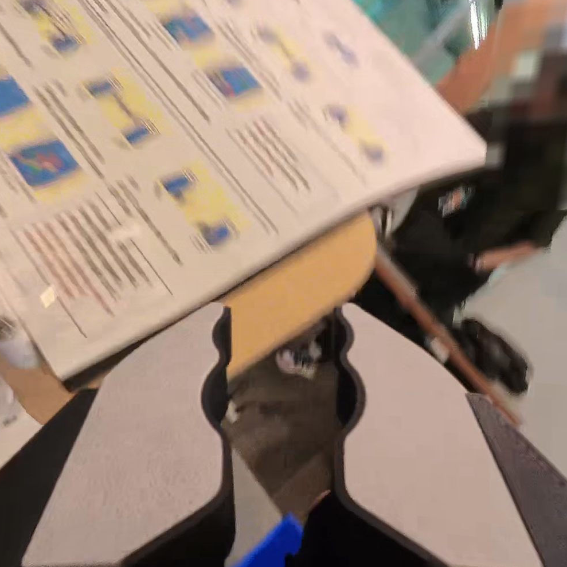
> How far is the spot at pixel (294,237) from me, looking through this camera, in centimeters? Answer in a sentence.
The distance from the camera to the spot at pixel (294,237) is 29.6 cm.
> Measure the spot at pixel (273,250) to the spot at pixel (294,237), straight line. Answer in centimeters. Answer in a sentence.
Measured point to point, the spot at pixel (273,250) and the spot at pixel (294,237) are 1.7 cm apart.
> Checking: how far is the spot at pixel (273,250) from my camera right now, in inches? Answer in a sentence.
From the lens, the spot at pixel (273,250) is about 11.4 in away.
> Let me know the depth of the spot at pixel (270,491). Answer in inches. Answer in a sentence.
From the lens, the spot at pixel (270,491) is about 64.2 in away.
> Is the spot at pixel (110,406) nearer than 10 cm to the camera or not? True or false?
true
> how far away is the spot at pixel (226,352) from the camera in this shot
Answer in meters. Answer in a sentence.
The distance from the camera to the spot at pixel (226,352) is 0.124 m.
